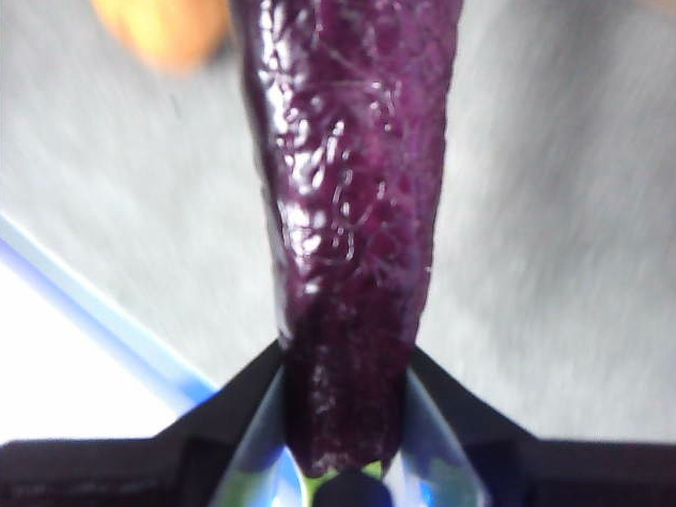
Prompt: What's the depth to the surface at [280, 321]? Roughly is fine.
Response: 0.11 metres

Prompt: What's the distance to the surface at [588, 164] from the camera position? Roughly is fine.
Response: 0.22 metres

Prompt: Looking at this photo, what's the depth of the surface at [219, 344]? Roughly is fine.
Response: 0.28 metres

